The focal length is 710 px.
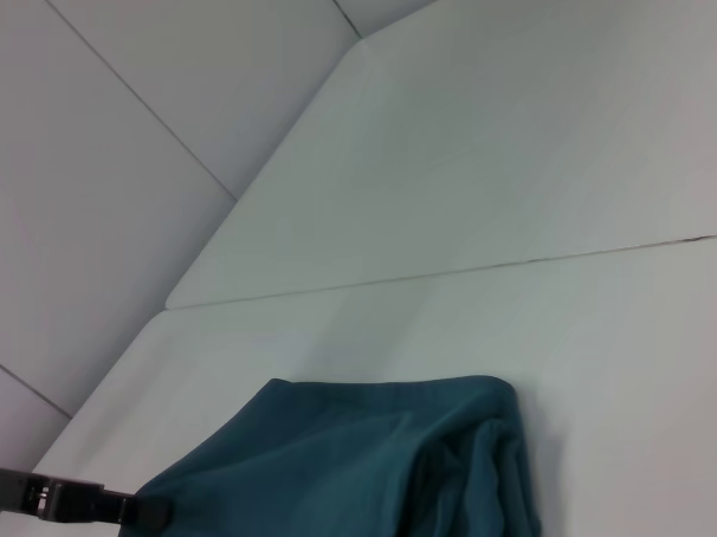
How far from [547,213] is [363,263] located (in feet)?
0.640

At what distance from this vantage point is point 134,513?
551mm

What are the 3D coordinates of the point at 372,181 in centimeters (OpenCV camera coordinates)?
(1.5, -9.8, 80.4)

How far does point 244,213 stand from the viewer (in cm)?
101.4

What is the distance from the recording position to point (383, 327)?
1.907ft

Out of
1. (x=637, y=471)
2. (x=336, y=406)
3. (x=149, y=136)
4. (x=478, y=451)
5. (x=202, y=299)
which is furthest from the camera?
(x=149, y=136)

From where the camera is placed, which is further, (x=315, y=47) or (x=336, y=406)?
(x=315, y=47)

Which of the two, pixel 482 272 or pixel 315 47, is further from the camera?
pixel 315 47

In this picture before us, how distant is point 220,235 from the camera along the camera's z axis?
3.320 ft

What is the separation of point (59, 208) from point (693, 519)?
82.2cm

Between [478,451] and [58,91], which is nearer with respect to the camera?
[478,451]

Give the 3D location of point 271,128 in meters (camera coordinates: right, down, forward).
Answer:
(-0.137, -0.222, 1.136)

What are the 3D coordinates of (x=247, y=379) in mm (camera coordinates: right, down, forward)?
(-103, 104, 669)

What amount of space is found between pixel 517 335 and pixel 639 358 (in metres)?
0.091

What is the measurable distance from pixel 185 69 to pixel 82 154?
0.657ft

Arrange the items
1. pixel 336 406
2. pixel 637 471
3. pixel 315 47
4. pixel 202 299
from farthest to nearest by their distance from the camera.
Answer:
pixel 315 47, pixel 202 299, pixel 336 406, pixel 637 471

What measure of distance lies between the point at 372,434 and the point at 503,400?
0.345 feet

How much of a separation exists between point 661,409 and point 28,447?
0.791m

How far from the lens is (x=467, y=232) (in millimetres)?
603

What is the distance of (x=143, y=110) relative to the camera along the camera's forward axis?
994 millimetres

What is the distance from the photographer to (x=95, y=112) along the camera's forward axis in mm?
949

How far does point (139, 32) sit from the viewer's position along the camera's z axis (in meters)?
0.985

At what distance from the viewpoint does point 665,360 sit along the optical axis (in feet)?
1.268
